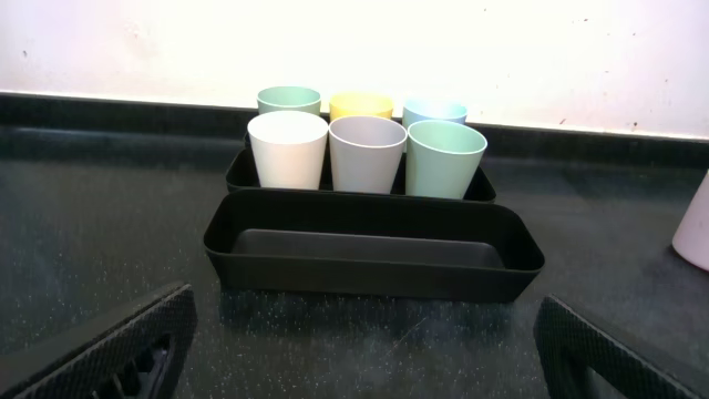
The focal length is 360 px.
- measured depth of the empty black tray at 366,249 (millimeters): 332
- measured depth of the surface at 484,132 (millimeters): 478
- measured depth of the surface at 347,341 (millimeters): 253
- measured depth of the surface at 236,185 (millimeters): 359
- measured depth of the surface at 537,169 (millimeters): 484
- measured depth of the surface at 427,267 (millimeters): 260
